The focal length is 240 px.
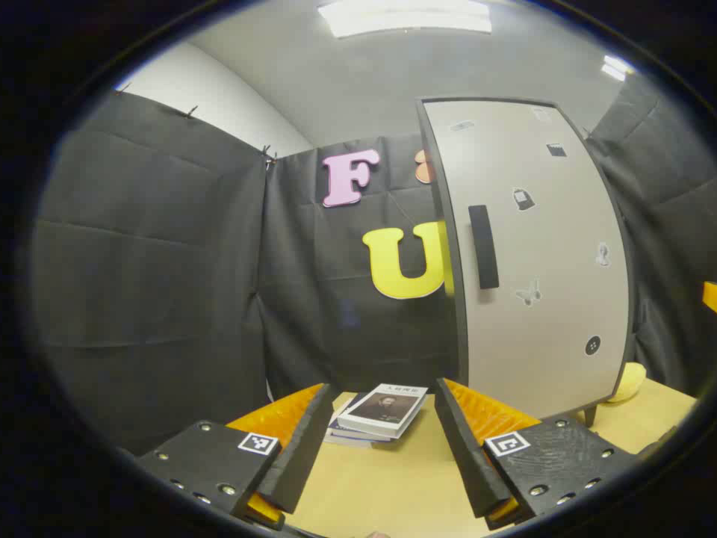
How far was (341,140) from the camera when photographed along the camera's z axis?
9.782 ft

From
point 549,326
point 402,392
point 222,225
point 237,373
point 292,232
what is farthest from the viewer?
point 292,232

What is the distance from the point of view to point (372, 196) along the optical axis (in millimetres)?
1077

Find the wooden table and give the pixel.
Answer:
(393, 486)

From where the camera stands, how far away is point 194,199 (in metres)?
0.82

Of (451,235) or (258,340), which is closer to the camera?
(451,235)

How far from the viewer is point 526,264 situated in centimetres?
35.2

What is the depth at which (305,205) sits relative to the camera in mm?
1141

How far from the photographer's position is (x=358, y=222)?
42.01 inches

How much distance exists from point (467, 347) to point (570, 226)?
34.6cm

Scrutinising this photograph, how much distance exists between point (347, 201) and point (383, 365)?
864mm

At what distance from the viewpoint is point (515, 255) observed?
35.9 cm

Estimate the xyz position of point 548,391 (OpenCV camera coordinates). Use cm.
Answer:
(37.5, 28.5, 30.2)

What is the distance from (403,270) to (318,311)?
0.43 m

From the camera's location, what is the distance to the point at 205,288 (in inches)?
32.58

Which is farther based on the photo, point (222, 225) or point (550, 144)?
point (222, 225)

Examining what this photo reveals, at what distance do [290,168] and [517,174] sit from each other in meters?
1.19

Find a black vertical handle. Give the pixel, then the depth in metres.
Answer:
[483,247], 0.354 metres

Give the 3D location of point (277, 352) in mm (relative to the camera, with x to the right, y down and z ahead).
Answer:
(-394, 445, 1029)
